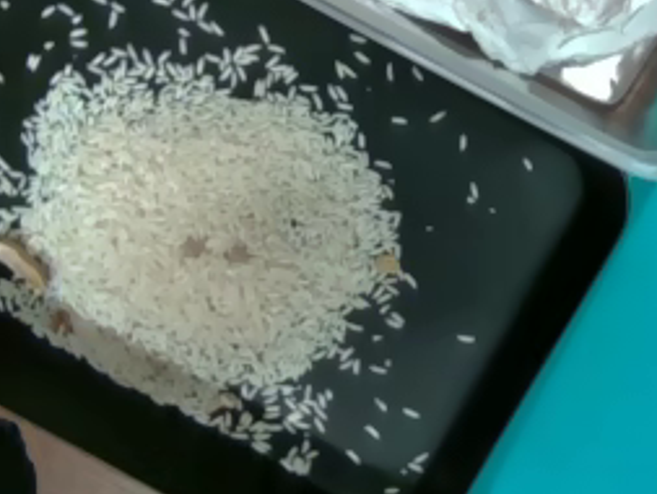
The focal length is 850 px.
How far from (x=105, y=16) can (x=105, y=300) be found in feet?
0.36

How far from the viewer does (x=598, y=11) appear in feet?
0.87

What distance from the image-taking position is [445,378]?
1.102 feet

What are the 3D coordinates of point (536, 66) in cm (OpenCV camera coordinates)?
(6.9, -6.0, 27.2)

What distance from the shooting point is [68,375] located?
0.36 m

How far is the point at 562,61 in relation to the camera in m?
0.28

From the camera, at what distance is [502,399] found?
32.0 centimetres

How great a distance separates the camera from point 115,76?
0.33 meters

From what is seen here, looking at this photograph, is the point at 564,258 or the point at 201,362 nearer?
the point at 564,258

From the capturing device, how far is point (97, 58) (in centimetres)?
33.2

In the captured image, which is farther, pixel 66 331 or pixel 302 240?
pixel 66 331

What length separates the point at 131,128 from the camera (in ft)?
1.10

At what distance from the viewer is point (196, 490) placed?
13.39 inches

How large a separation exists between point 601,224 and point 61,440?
8.57 inches

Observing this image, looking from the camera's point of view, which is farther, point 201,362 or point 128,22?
point 201,362

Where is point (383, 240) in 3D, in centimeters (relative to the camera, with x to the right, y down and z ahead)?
(2.2, -0.3, 32.7)

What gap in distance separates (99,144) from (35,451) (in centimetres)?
13.2

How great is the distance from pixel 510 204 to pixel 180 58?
0.14 meters

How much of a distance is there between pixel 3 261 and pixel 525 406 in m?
0.21

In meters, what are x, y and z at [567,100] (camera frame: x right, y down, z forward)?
(0.084, -0.051, 0.285)

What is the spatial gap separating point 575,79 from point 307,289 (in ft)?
0.43
